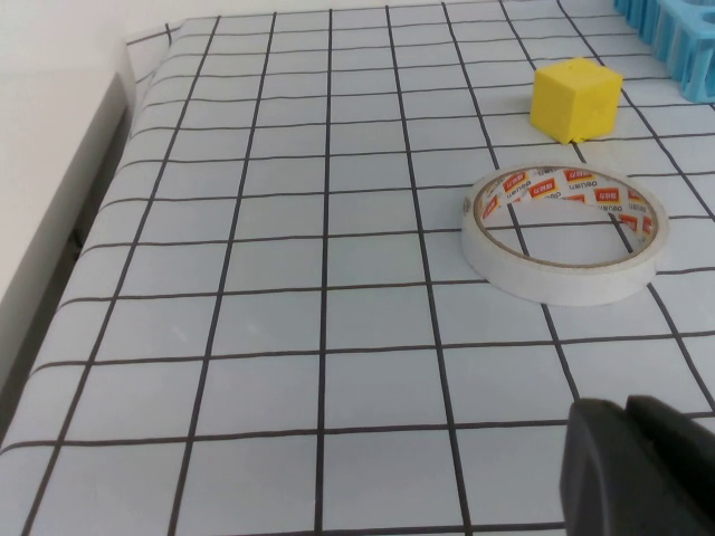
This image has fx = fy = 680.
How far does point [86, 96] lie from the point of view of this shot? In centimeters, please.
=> 60.9 cm
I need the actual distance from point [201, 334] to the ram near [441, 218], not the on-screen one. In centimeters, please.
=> Ram not visible
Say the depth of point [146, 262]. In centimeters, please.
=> 34.9 cm
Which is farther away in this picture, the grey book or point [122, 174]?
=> Not in the image
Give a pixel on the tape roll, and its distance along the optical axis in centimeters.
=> [563, 232], 35.3 cm
